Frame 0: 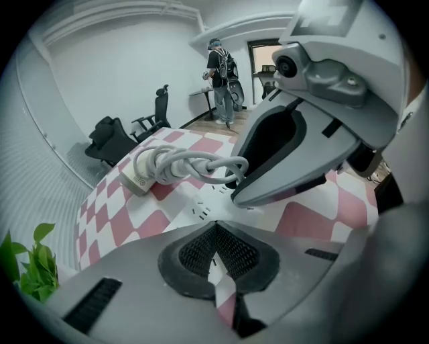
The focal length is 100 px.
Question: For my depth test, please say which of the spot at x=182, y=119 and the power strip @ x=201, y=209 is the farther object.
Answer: the spot at x=182, y=119

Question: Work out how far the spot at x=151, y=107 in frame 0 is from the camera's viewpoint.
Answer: 1593 mm

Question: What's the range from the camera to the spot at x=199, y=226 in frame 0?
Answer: 77 mm

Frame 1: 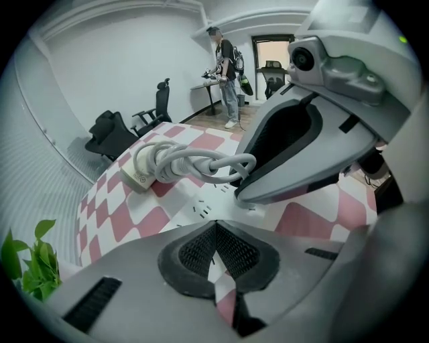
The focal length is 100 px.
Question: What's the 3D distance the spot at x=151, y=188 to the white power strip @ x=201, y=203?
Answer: 141 mm

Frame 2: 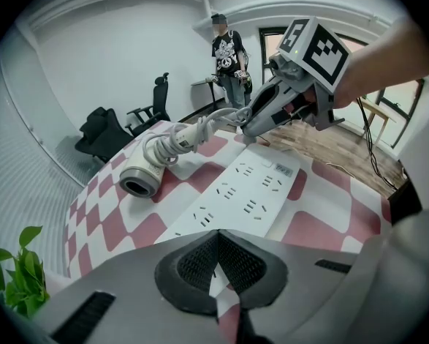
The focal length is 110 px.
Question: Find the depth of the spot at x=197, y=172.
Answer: 209 mm

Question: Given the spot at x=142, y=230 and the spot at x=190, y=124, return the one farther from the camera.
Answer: the spot at x=190, y=124

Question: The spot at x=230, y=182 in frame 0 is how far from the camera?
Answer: 118 mm

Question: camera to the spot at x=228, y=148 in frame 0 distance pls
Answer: 241 mm

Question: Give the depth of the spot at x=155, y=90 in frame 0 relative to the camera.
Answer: 1487 mm

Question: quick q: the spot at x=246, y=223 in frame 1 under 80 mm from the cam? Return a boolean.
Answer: false

